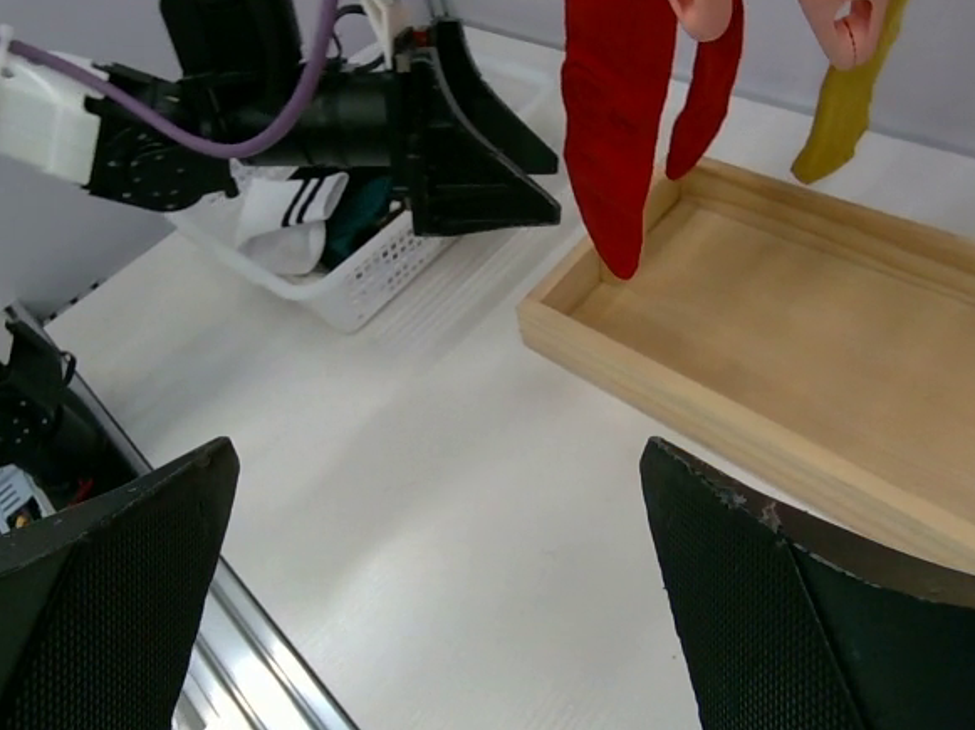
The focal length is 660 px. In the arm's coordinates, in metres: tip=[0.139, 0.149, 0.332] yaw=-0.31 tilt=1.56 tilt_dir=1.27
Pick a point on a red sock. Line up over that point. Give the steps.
Red sock: at (618, 26)
Going straight down, the gripper lands at: (556, 725)
Offset right in the picture ~ 0.082 m
Offset up in the picture ~ 0.263 m
Picture right, in the arm's axes = (cos(yaw), sin(yaw)) = (cos(-0.31), sin(-0.31)) = (0.952, -0.305)
Picture up, in the arm's axes = (-sin(yaw), cos(yaw)) = (0.305, 0.952)
Move = offset right * picture right + offset up * picture up = 0.082 * (0.952, -0.305) + 0.263 * (0.305, 0.952) = (0.158, 0.225) m
Target = tip + move = (0.139, 0.149) + (0.158, 0.225) = (0.297, 0.374) m
Distance to move = sqrt(0.158**2 + 0.225**2) = 0.275 m
Lined up before the move (within 0.02 m)? 0.275 >= 0.02, so no
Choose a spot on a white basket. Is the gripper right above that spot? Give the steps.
White basket: at (346, 296)
Going straight down, the gripper lands at: (556, 725)
Offset right in the picture ~ -0.144 m
Offset up in the picture ~ 0.326 m
Picture right, in the arm's axes = (cos(yaw), sin(yaw)) = (cos(-0.31), sin(-0.31)) = (0.952, -0.305)
Picture up, in the arm's axes = (-sin(yaw), cos(yaw)) = (0.305, 0.952)
Move = offset right * picture right + offset up * picture up = -0.144 * (0.952, -0.305) + 0.326 * (0.305, 0.952) = (-0.038, 0.354) m
Target = tip + move = (0.139, 0.149) + (-0.038, 0.354) = (0.101, 0.503) m
Distance to move = sqrt((-0.038)**2 + 0.354**2) = 0.356 m
Lined up (within 0.02 m)? 0.356 >= 0.02, so no
